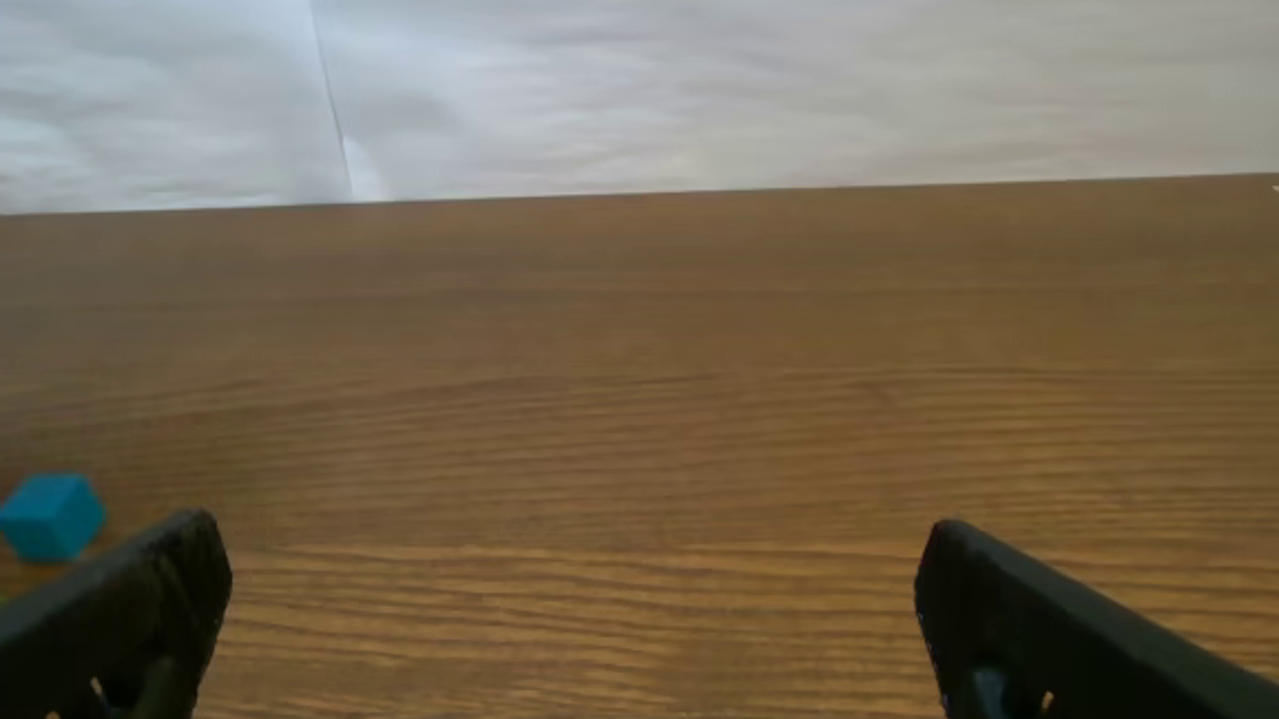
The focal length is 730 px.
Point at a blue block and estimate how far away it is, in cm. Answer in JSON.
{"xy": [52, 512], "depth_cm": 31.1}
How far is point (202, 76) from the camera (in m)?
0.587
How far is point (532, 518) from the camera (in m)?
0.328
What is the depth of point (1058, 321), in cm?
43.5
